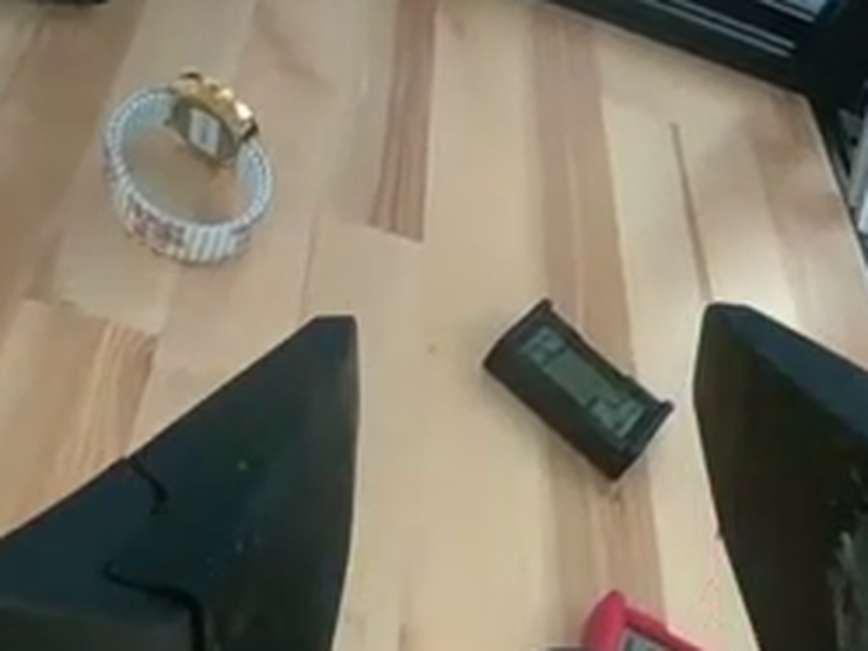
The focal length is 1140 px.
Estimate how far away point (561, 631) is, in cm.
34.5
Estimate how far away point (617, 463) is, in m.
0.390
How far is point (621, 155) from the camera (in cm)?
54.2
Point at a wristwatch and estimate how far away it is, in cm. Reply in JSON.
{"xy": [194, 110], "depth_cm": 41.1}
